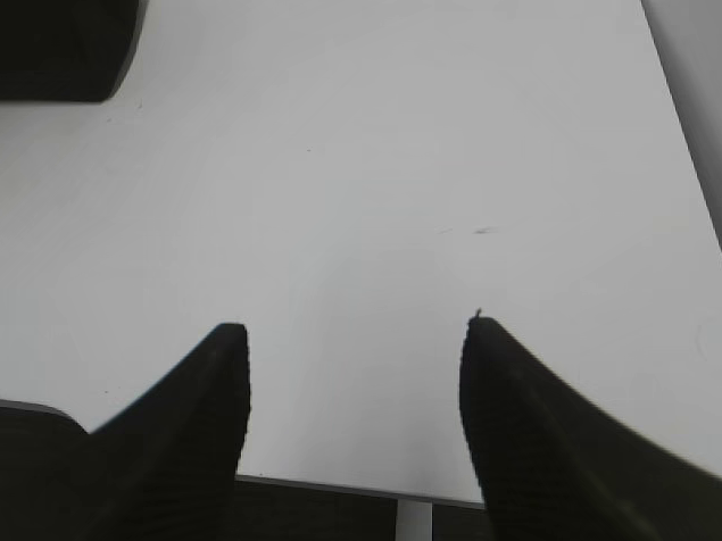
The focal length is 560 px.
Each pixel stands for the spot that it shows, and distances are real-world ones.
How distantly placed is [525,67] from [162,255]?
336 millimetres

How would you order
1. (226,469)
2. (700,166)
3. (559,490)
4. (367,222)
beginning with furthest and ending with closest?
(700,166) > (367,222) > (226,469) > (559,490)

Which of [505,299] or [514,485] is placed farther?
[505,299]

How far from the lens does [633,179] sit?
0.422 meters

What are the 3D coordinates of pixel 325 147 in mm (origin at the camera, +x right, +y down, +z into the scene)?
(-27, -93, 418)

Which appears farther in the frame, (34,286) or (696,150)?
(696,150)

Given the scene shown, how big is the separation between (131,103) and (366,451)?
1.016 feet

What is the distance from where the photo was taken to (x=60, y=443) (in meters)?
0.306

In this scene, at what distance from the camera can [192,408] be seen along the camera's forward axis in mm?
85

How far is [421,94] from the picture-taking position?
451 millimetres

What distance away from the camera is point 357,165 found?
0.412m

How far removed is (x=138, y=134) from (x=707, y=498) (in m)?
0.423

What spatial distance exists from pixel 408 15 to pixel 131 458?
502mm

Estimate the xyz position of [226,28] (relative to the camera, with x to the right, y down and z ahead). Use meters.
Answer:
(-0.114, -0.206, 0.473)

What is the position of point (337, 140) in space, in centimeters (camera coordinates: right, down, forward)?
(-1.8, -9.9, 42.2)

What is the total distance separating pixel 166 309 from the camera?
1.139ft

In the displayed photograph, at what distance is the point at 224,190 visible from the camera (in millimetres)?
393

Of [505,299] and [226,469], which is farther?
[505,299]

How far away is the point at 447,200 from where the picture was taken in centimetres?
40.2

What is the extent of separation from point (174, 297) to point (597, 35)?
1.412ft

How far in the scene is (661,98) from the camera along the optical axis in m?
0.467

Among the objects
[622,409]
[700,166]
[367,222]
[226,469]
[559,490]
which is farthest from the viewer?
[700,166]
